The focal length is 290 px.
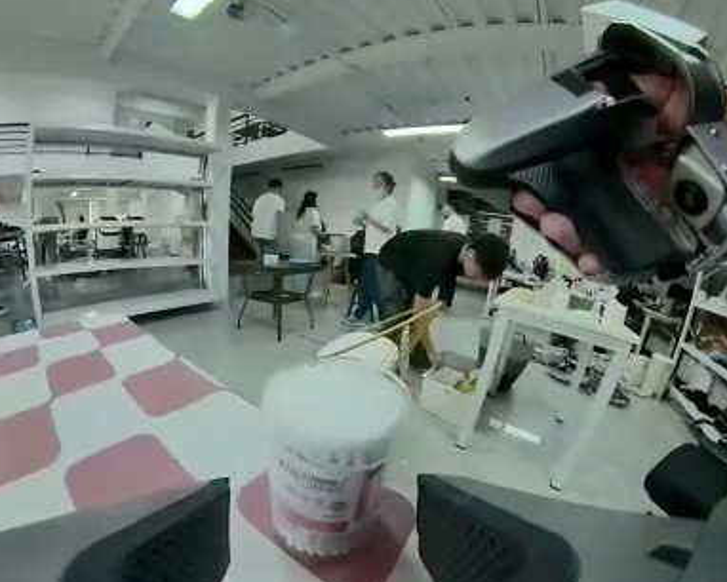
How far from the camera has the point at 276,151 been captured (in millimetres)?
5661

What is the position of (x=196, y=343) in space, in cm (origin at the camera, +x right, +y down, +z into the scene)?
(-140.8, 40.9, 216.6)

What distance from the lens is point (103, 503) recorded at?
88 millimetres

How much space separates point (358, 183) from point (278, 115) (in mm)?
2213

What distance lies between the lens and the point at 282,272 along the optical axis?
2344 millimetres

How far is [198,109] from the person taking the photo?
672.5 centimetres

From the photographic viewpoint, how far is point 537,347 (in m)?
2.967

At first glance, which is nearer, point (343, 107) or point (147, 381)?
point (147, 381)

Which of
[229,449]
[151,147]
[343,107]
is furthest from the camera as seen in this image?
[343,107]

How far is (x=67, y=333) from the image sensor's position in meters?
0.271

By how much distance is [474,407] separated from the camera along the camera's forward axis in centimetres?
133.9

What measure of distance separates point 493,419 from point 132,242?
685.8 centimetres

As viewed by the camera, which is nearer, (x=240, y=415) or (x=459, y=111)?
(x=240, y=415)

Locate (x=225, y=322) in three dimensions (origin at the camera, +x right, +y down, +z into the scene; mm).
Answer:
(-1421, 294, 2753)

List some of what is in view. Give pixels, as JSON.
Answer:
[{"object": "container", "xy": [332, 436]}]

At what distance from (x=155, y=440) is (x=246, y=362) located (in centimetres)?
200.8

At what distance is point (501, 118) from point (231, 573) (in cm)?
23.8

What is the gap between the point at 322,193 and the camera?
6.051 m
